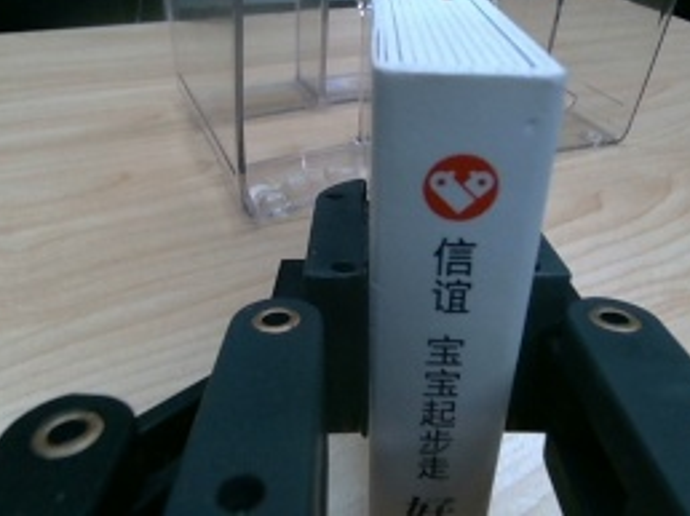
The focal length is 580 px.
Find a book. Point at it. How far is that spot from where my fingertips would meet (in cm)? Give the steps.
Where the fingertips would meet: pixel (403, 234), depth ≈ 11.4 cm
Book: pixel (469, 81), depth ≈ 5.6 cm
Ahead = object depth - fingertip depth = 5.6 - 11.4 = -5.8 cm
Right of the fingertips ≈ 0.2 cm
Down from the fingertips ≈ -1.9 cm
Straight-line distance = √(ahead² + right² + down²) = √((-5.8)² + 0.2² + (-1.9)²) = 6.1 cm
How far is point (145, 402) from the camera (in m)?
0.186
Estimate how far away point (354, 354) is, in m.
0.082
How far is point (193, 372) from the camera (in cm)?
19.7
